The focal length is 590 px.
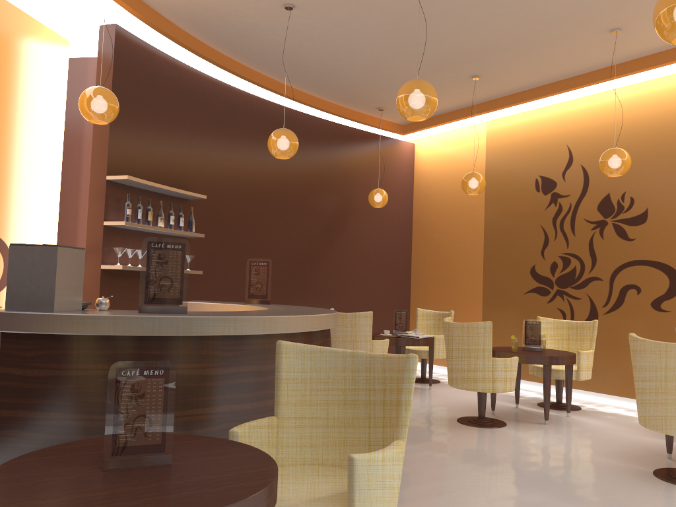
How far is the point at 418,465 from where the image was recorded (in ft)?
14.0

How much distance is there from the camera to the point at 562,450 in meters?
4.84

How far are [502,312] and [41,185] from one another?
240 inches

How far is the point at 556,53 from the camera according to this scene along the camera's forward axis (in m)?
6.59

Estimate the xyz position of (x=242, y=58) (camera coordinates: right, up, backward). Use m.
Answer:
(-1.15, 2.36, -7.08)

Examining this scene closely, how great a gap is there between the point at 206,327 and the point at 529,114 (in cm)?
665

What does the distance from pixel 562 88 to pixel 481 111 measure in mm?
1279

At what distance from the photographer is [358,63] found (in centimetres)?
709

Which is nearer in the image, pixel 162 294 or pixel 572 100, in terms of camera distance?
pixel 162 294

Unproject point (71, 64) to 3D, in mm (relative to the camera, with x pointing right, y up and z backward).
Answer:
(-3057, 2171, -6720)

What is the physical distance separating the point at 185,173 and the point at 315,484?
5051 millimetres

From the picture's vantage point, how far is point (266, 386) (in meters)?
3.34

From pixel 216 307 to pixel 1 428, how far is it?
2.38 m

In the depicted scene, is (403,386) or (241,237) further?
(241,237)

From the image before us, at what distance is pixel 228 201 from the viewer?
7.42 metres

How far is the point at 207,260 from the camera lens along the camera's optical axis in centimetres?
711

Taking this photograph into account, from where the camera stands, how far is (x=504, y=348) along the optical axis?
645cm

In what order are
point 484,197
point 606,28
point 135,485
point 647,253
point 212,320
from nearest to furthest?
point 135,485 → point 212,320 → point 606,28 → point 647,253 → point 484,197

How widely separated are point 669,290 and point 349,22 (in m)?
4.62

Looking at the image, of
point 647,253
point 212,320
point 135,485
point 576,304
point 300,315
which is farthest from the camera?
point 576,304

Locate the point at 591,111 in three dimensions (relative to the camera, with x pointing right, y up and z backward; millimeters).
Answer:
(3254, 1820, -7525)

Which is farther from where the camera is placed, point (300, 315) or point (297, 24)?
point (297, 24)

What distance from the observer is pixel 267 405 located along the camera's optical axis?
11.0ft
